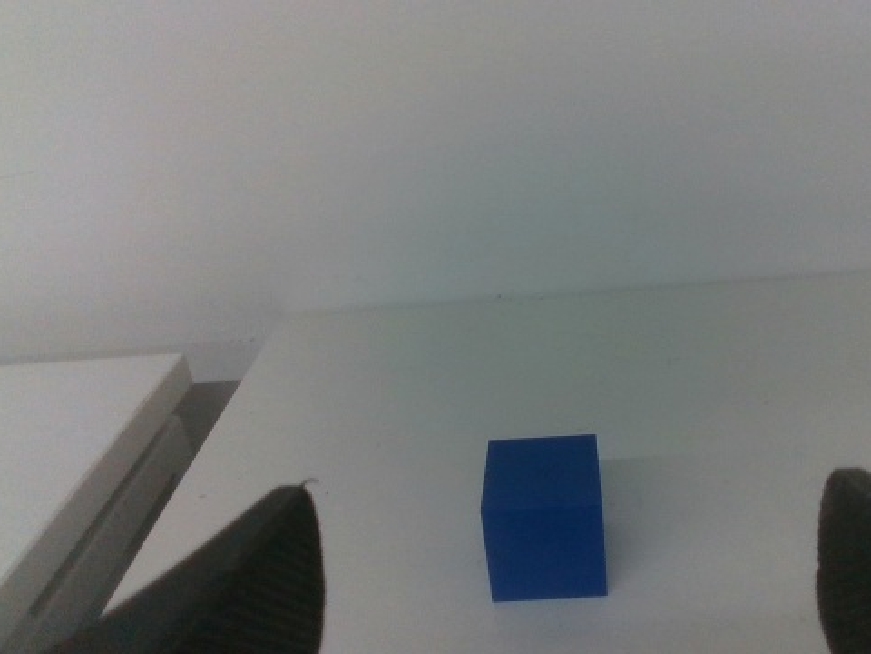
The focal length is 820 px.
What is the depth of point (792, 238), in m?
0.618
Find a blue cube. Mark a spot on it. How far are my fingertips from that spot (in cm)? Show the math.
Where the fingertips would meet: at (569, 541), depth ≈ 11.9 cm
Blue cube: at (539, 489), depth ≈ 34.6 cm
Forward = object depth - fingertip depth = 34.6 - 11.9 = 22.7 cm
Right of the fingertips ≈ -0.5 cm
Down from the fingertips ≈ 3.7 cm
Total distance = sqrt(forward^2 + right^2 + down^2) = sqrt(22.7^2 + (-0.5)^2 + 3.7^2) = 23.0 cm
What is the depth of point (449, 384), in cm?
53.0
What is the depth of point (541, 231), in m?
0.612
